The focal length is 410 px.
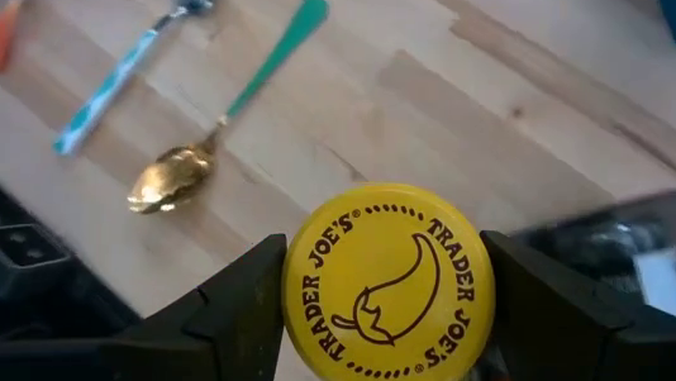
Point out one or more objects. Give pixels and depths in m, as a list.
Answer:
- round yellow lid (390, 293): 0.090 m
- green handle (281, 53): 0.307 m

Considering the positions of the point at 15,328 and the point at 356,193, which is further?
the point at 15,328

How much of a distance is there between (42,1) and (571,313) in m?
0.437

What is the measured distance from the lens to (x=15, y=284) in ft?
0.918

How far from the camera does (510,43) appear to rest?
0.280 meters

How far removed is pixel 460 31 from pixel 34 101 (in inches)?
13.45

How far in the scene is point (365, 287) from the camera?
0.091 meters

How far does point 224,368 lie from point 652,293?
0.230 meters

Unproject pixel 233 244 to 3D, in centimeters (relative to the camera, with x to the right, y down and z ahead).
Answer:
(-7.7, 4.0, 30.8)

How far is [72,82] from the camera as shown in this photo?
1.111 feet

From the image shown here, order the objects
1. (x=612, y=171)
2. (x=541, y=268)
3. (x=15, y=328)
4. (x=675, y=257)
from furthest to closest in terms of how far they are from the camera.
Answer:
(x=15, y=328) → (x=612, y=171) → (x=675, y=257) → (x=541, y=268)

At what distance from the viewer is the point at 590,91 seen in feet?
0.882

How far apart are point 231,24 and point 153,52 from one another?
0.066 m

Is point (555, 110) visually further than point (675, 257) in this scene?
Yes

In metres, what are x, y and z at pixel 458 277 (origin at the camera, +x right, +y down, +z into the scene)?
(0.026, 0.019, 0.090)

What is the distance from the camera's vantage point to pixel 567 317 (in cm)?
6.6

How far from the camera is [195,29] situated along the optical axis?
0.322 m

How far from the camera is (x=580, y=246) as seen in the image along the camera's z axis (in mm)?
219
